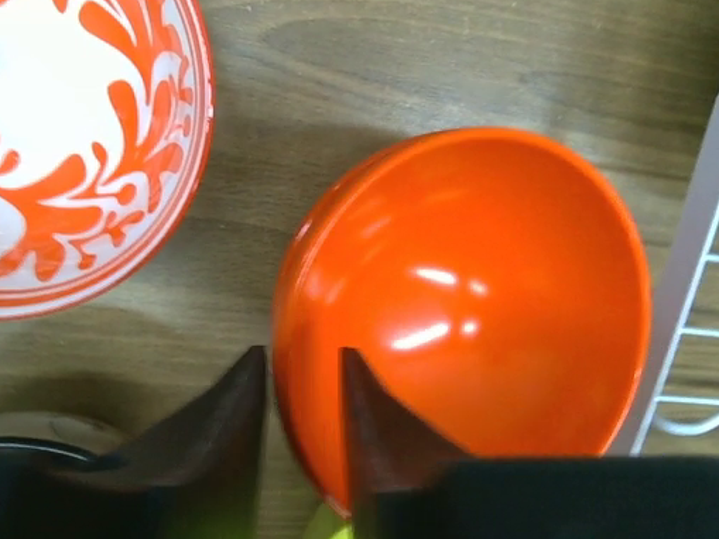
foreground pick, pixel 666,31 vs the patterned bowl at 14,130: The patterned bowl at 14,130.
